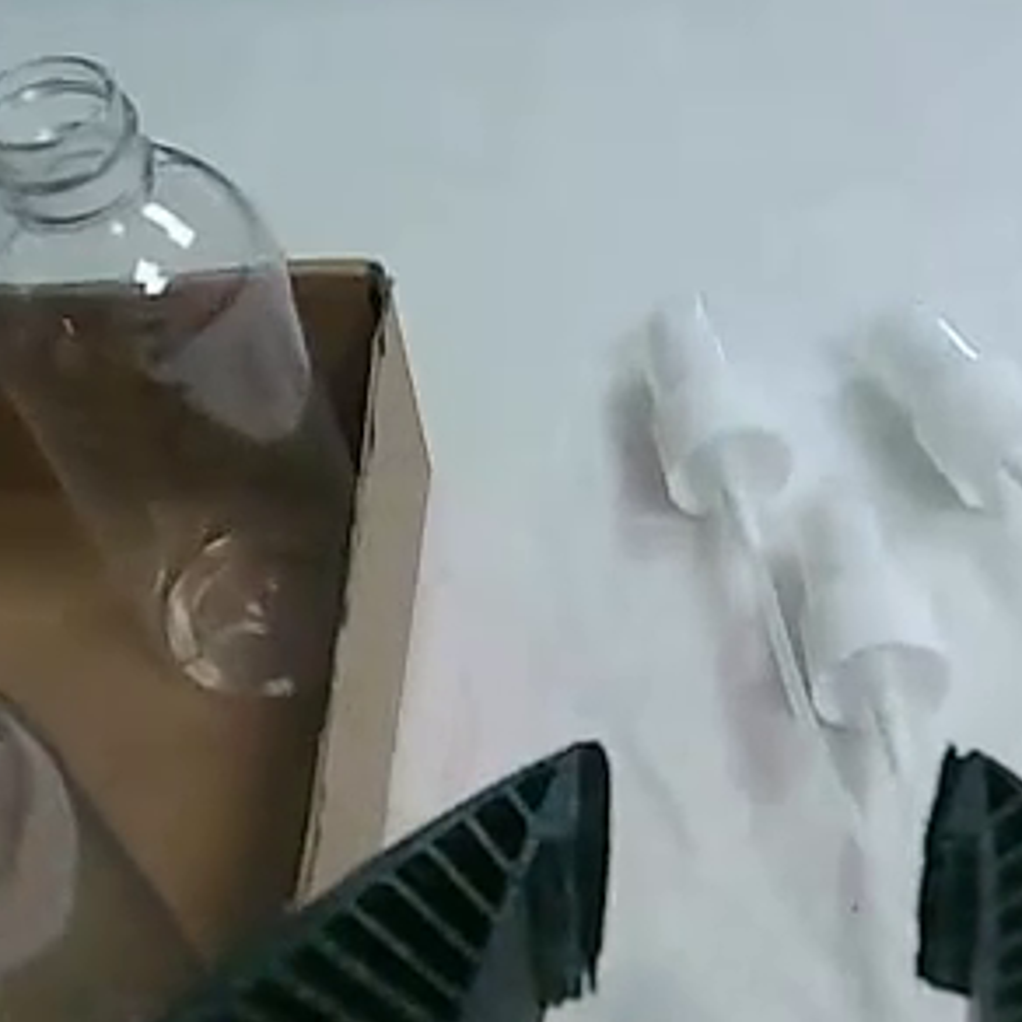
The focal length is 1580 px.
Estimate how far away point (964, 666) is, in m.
0.275
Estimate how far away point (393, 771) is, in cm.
26.8
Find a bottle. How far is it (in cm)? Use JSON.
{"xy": [138, 344], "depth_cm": 21.0}
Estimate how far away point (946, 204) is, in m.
0.351
